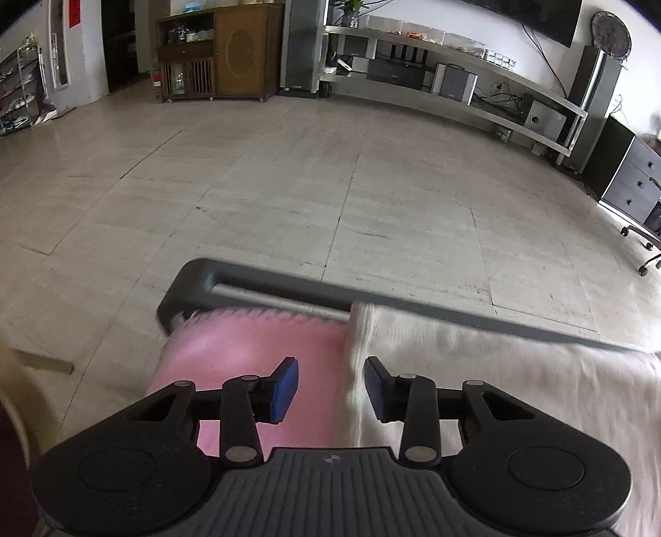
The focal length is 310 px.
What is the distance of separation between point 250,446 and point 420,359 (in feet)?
0.42

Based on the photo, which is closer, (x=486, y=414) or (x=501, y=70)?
(x=486, y=414)

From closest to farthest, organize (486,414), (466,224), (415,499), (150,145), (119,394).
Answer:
(415,499)
(486,414)
(119,394)
(466,224)
(150,145)

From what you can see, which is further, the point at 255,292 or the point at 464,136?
the point at 464,136

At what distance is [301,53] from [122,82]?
209.2 centimetres

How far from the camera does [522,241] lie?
36.39 inches

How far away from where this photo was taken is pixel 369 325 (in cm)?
17.8

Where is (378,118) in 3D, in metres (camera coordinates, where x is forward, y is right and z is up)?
(1.457, 0.241, 0.932)

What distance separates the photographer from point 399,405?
9.6 centimetres

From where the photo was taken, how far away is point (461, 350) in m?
0.18

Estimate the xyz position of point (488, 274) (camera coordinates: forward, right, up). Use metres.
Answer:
(0.786, 0.437, 0.050)

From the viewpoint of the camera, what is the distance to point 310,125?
1.30 metres

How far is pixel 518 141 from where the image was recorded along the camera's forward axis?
61.39 inches

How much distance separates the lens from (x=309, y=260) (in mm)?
738

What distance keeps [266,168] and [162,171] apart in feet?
1.35

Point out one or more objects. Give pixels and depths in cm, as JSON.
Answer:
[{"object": "media shelf", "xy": [448, 101], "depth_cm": 138.5}, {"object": "pink-covered table", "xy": [248, 351], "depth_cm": 17.2}, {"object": "cream garment", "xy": [495, 371], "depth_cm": 17.2}, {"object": "wooden cabinet", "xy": [231, 53], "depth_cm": 125.9}]

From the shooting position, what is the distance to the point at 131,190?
880 mm

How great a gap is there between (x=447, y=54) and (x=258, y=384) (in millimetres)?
1842
